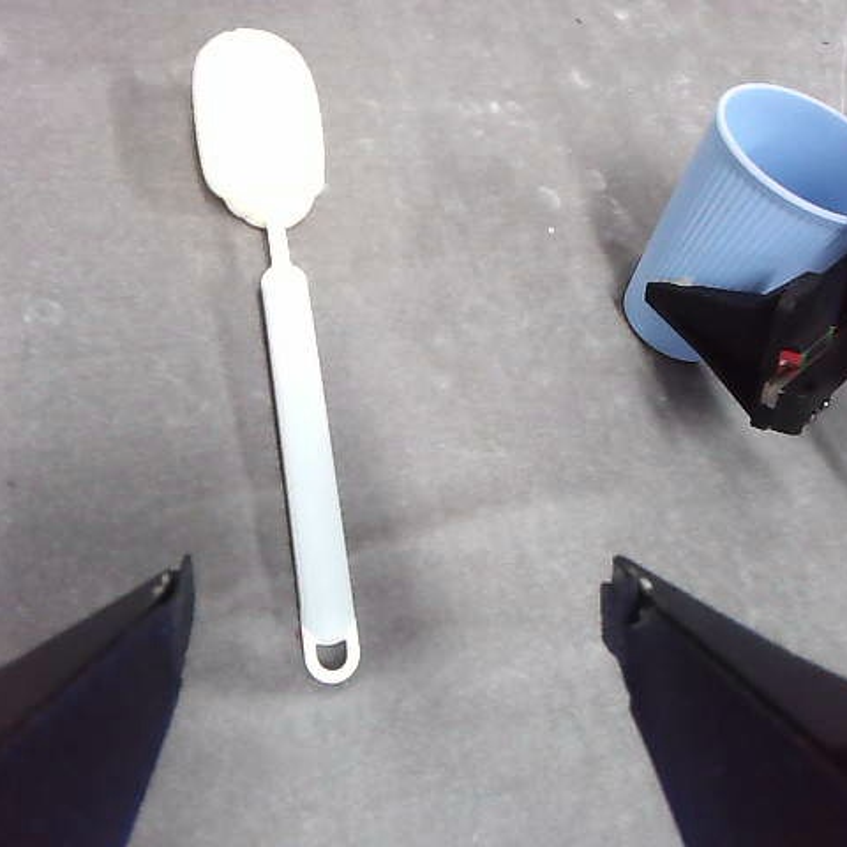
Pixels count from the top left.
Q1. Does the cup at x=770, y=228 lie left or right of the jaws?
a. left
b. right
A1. b

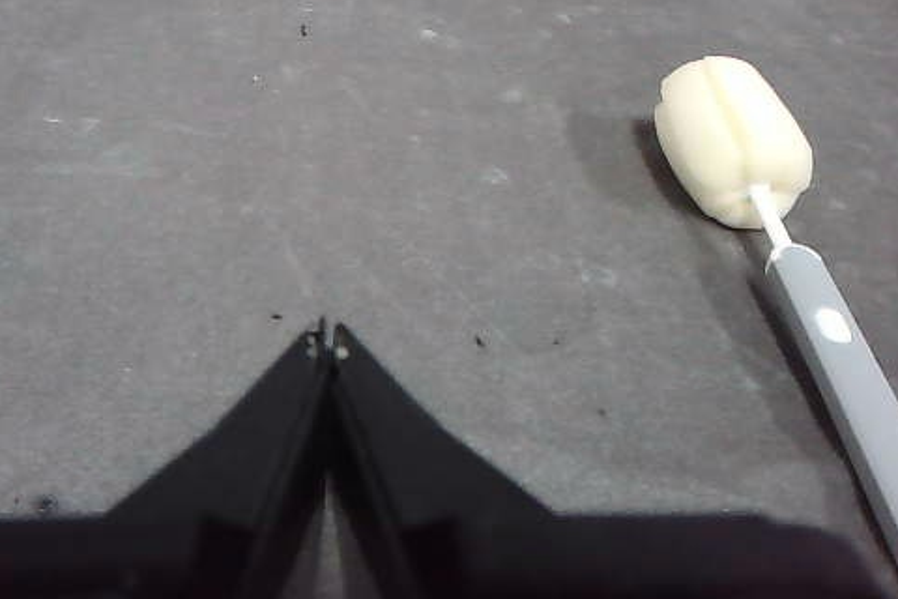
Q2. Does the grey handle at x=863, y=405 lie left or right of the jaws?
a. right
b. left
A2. a

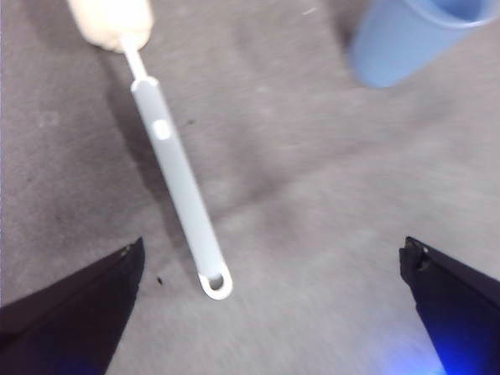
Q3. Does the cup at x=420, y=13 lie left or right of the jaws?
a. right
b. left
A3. a

